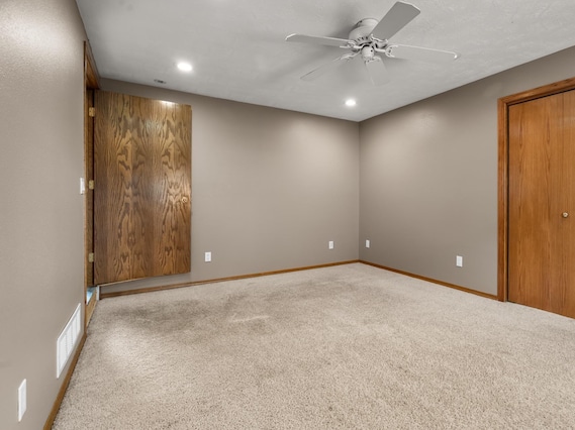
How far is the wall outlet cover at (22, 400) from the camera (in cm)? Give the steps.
Edges: (22, 380), (22, 419)
Physical span ~ 14.3 cm
Span in pixels = 419 - 380 = 39 px
Focal length ~ 310 px
Distance from the camera = focal length * physical span / span in pixels = 310 * 14.3 / 39 = 113.7 cm
